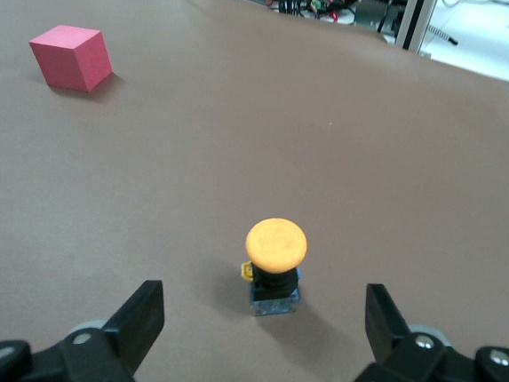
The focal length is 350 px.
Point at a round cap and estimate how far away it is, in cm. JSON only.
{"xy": [275, 244], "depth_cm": 21.4}
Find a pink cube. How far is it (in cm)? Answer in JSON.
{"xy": [72, 55], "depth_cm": 41.3}
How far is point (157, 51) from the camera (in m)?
0.547
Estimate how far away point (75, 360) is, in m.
0.094
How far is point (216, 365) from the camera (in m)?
0.229
